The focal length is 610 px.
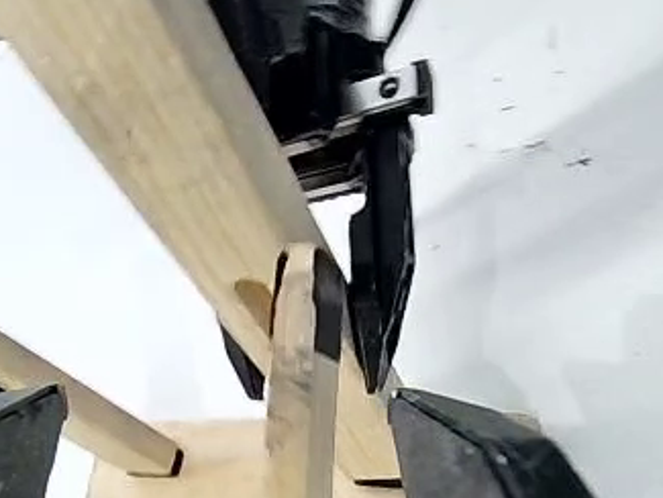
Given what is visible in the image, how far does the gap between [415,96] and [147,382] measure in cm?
25.8

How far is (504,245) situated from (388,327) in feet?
0.487

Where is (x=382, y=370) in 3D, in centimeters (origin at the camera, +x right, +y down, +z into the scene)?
(1.6, 3.7, 18.8)

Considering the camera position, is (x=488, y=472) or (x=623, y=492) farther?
(x=623, y=492)

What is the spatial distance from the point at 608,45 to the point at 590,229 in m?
0.104

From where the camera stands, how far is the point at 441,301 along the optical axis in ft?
1.029

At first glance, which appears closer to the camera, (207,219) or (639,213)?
(207,219)

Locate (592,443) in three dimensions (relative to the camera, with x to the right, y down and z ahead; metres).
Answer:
(0.102, 0.077, 0.250)

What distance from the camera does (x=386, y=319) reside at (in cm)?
18.3

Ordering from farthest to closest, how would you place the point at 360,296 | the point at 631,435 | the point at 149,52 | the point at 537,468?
the point at 631,435 → the point at 360,296 → the point at 149,52 → the point at 537,468

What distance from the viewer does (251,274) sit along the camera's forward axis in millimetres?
165

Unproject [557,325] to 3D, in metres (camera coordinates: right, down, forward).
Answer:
(0.097, 0.034, 0.283)

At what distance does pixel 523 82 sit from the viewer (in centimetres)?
36.5

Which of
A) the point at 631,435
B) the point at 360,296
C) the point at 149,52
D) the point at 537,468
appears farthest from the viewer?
the point at 631,435

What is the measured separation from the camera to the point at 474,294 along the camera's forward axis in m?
0.308

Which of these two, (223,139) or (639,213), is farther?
(639,213)

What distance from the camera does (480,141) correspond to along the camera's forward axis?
1.167 feet

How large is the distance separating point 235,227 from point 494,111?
24.2 cm

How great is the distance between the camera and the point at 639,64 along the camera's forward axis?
33.8 centimetres

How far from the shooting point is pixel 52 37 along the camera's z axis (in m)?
0.130

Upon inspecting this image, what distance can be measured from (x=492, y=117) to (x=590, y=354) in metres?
0.145

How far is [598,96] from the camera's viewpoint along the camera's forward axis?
0.338 m

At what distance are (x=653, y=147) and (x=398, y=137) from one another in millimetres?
161
